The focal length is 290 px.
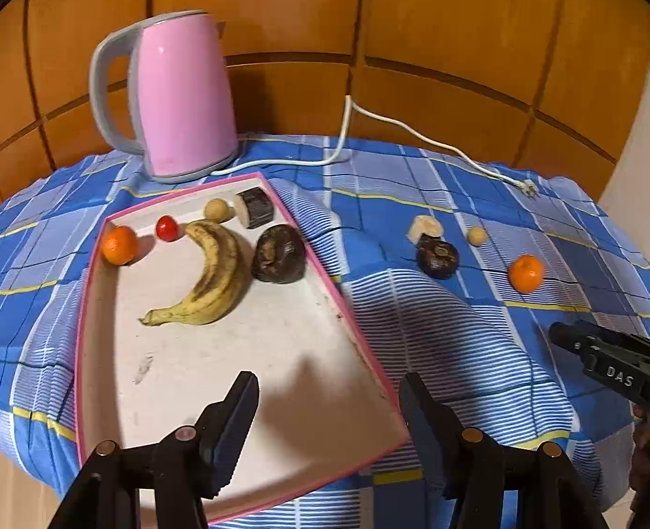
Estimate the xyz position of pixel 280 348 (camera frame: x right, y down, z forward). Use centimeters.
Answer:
(-3.1, 5.6, 18.9)

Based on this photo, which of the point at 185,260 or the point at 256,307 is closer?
the point at 256,307

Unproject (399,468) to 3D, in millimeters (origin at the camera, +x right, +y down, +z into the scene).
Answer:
(44, 118, 135)

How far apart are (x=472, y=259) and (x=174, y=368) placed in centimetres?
30.3

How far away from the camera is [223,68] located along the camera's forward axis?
12.08 inches

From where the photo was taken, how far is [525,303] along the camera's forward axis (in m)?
0.248

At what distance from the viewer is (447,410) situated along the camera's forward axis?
0.263 feet

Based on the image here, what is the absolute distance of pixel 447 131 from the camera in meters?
0.502

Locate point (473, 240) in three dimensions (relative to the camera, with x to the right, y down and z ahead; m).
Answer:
(0.172, -0.031, 0.303)

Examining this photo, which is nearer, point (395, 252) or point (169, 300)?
point (169, 300)

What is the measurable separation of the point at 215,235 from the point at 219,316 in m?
0.072

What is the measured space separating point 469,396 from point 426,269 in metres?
0.123

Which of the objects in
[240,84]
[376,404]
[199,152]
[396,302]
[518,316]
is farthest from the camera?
[240,84]

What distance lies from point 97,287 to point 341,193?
0.935ft

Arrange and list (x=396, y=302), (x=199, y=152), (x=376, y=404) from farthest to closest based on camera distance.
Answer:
(x=199, y=152)
(x=396, y=302)
(x=376, y=404)

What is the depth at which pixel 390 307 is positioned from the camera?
0.690ft

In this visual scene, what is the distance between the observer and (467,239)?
0.311 metres

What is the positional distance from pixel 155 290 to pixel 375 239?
196 mm

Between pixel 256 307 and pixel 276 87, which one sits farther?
pixel 276 87

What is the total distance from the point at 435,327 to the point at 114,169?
0.560 m

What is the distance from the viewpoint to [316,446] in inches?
5.60

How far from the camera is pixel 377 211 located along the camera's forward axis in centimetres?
32.8

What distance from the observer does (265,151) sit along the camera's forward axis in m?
0.418
